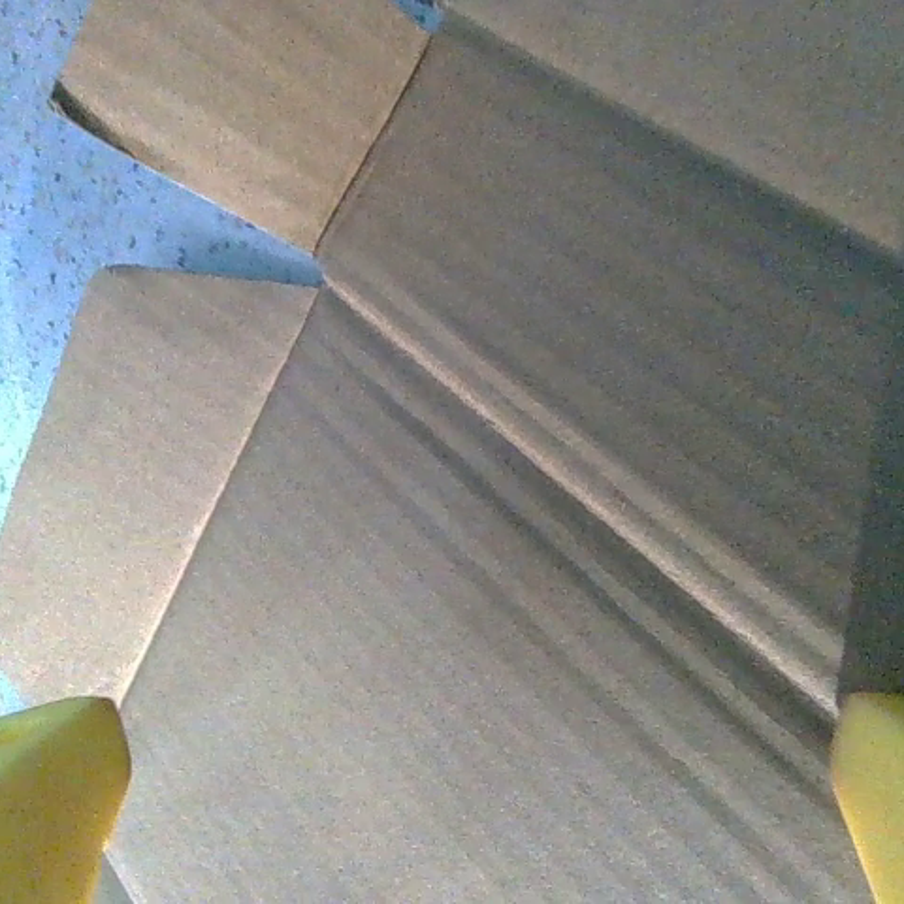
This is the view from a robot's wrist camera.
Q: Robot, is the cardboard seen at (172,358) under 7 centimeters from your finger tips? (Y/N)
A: N
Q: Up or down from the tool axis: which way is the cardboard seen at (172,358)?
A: up
